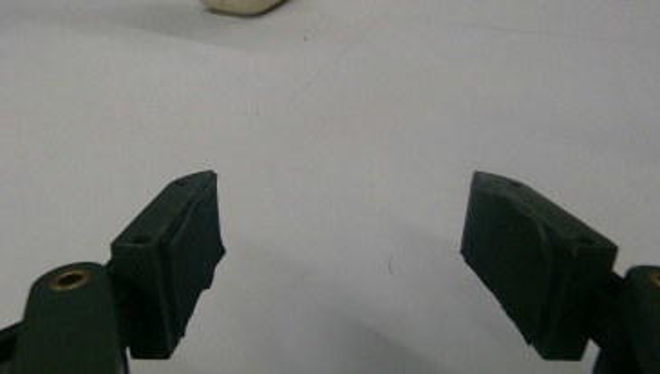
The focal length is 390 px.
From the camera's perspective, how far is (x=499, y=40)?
26.5cm

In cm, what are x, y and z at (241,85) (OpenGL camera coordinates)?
(-5.8, 6.6, -25.4)

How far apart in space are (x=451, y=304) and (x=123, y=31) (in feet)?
1.16

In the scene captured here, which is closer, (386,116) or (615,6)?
(386,116)

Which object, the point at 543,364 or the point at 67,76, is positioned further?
the point at 67,76

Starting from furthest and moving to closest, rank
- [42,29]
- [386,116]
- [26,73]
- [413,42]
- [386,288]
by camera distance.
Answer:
[42,29]
[26,73]
[413,42]
[386,116]
[386,288]

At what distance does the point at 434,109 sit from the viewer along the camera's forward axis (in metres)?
0.22

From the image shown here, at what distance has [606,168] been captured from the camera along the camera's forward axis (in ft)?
0.58

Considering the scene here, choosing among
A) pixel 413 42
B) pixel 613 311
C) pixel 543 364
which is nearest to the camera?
pixel 613 311

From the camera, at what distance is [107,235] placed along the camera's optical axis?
0.17 metres

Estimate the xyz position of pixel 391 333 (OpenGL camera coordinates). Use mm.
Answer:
(20, -49, -132)

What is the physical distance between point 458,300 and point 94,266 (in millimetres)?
114

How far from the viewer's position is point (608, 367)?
0.229 feet

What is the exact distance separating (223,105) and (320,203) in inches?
4.14

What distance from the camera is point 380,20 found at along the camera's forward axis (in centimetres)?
30.4

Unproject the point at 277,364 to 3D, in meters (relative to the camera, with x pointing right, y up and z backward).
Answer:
(-0.017, -0.058, -0.127)

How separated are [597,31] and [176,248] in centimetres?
29.6

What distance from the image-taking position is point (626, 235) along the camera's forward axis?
0.498 feet

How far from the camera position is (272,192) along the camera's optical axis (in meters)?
0.18

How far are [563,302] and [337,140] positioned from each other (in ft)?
0.47

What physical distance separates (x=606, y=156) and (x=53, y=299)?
0.21 m

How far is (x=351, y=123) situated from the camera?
0.21 metres

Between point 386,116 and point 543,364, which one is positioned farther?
point 386,116
